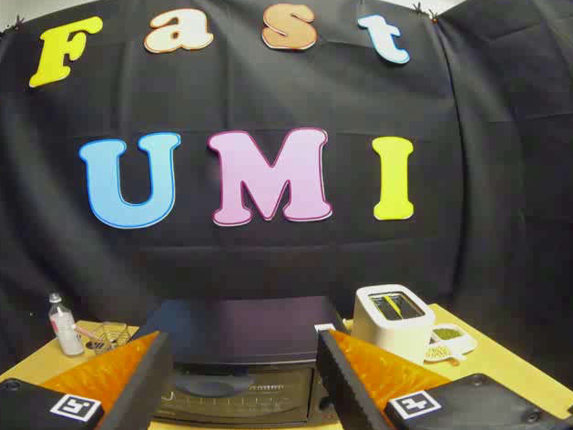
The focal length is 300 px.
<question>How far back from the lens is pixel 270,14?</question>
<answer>About 81.9 centimetres.</answer>
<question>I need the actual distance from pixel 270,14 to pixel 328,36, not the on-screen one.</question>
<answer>About 22.5 centimetres.</answer>
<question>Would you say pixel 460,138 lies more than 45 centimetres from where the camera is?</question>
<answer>Yes.</answer>
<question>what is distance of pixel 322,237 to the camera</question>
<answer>About 87.7 centimetres.</answer>
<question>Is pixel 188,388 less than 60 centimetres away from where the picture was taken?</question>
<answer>Yes.</answer>
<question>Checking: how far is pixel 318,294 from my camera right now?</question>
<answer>About 87.8 centimetres.</answer>
